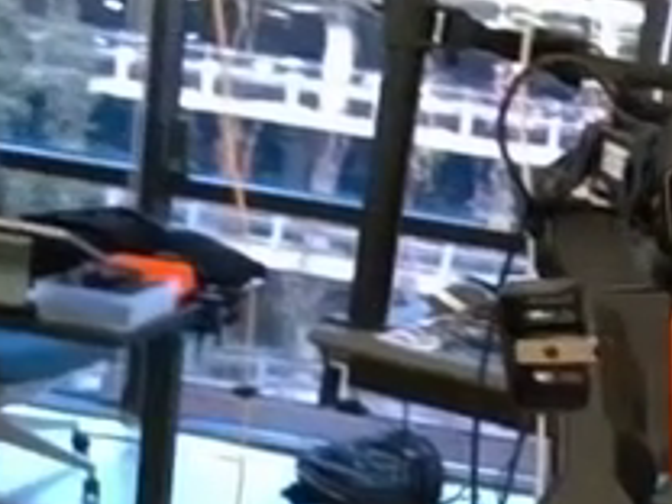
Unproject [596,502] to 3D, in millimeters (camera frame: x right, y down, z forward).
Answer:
(171, 164, 661)

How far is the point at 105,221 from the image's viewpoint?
2405 mm

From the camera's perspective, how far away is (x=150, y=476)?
95.10 inches

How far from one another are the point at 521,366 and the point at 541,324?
20 millimetres

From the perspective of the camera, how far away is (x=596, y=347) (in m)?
0.42

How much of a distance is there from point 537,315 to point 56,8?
141.82 inches

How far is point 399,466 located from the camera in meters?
3.10

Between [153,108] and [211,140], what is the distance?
21.1 cm

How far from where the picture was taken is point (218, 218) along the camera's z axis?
3722 millimetres

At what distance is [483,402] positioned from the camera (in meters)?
1.12

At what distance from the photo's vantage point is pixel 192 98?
371.4cm

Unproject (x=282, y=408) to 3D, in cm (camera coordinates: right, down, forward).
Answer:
(-16.1, 51.5, 347.8)

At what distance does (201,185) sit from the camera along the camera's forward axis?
3731 mm

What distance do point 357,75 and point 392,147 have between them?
2375mm

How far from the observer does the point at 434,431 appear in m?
3.31

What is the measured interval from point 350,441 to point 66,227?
126.3 centimetres

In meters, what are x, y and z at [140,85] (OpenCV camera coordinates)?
(-0.616, -0.536, 3.747)
